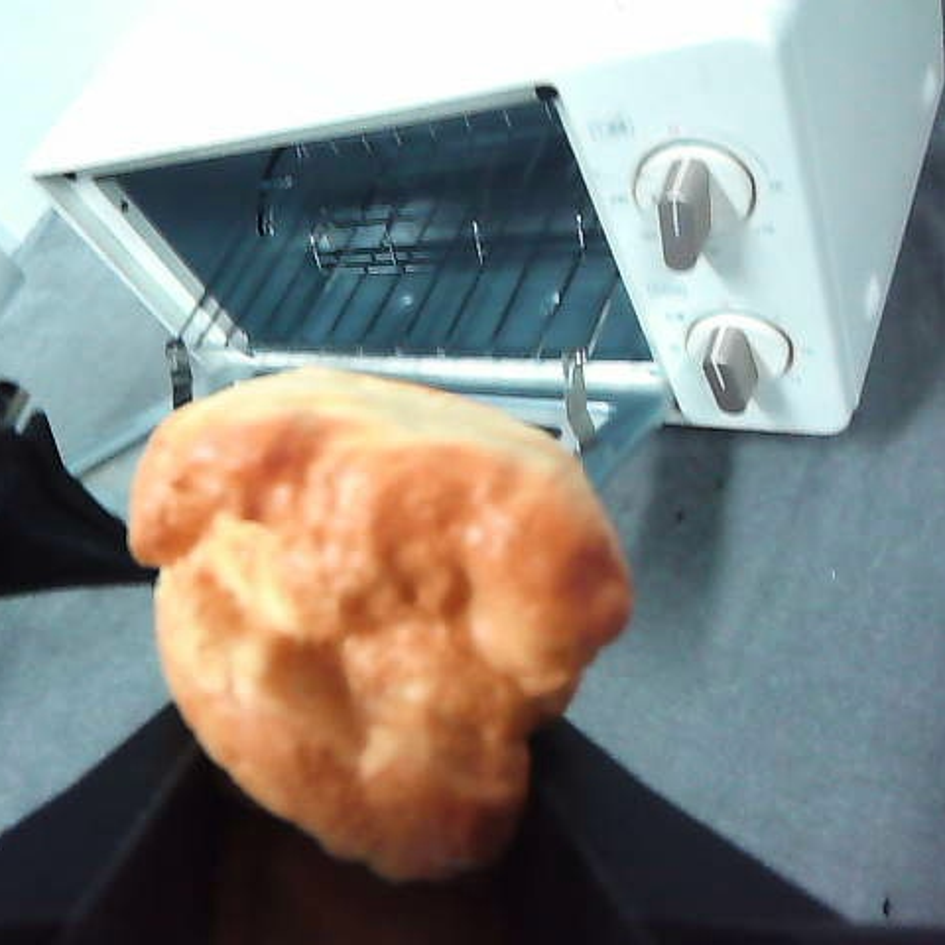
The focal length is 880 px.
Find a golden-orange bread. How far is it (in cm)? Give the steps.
Pixel: (377, 591)
Edges: (136, 476), (560, 710)
Apparent size = sqrt((560 - 136)^2 + (710 - 476)^2) = 484 px
Real size: about 4.8 cm
Depth = focal length * real size / apparent size = 880 * 4.8 / 484 = 8.7 cm
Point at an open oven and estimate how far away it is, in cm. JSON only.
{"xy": [808, 117], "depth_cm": 25.3}
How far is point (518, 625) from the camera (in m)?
0.08
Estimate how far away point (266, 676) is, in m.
0.08
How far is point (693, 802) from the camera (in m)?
0.32
